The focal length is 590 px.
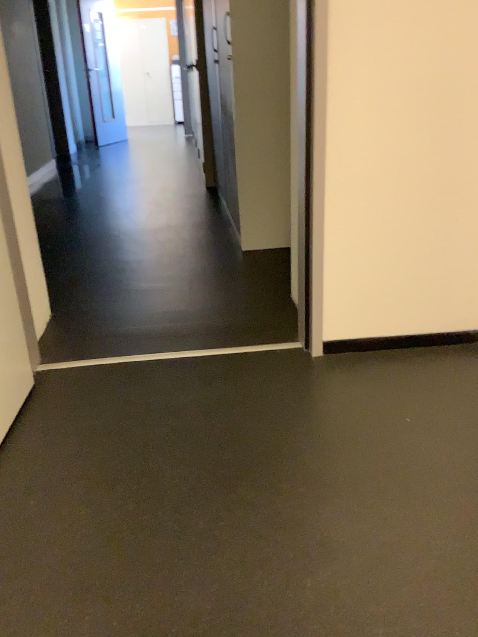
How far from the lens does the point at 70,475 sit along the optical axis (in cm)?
142

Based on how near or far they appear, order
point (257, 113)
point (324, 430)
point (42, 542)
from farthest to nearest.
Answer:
point (257, 113) → point (324, 430) → point (42, 542)

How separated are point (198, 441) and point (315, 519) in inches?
15.8

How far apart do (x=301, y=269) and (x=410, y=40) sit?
32.4 inches

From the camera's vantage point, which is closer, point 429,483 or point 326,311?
point 429,483

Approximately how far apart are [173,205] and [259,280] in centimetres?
170

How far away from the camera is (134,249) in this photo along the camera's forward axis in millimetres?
3230

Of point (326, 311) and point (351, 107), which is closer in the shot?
point (351, 107)

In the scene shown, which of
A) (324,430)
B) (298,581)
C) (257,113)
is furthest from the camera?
(257,113)

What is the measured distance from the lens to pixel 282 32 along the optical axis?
9.20 ft

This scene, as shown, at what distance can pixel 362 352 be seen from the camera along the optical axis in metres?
1.96

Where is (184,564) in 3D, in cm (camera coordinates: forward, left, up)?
(116, 11, -48)

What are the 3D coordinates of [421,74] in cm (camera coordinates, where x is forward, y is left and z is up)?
(166, -52, 69)

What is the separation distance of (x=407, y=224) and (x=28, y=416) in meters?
1.26

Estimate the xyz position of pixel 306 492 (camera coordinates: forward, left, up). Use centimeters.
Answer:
(133, -15, -39)

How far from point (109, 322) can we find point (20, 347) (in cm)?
54

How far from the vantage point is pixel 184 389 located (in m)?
1.79

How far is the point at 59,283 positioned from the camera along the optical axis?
9.07ft

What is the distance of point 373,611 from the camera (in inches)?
40.9

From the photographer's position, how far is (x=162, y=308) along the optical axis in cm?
240

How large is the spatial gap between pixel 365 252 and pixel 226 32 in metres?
1.53

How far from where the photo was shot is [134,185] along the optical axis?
4918mm

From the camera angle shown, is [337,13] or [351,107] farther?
[351,107]
